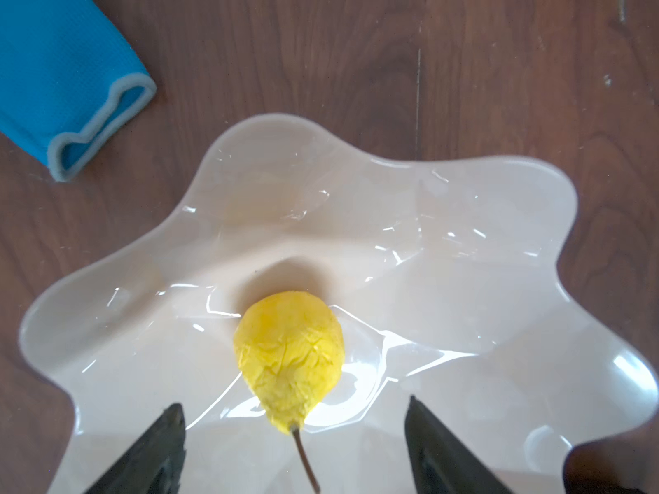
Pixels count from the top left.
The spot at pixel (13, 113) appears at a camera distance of 11.3 centimeters.
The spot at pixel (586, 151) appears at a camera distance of 18.1 centimeters.
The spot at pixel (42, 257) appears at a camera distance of 14.1 centimeters.
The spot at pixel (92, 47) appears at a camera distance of 11.5 centimeters.
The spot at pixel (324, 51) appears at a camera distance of 14.7 centimeters.
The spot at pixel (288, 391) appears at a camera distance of 12.3 centimeters.
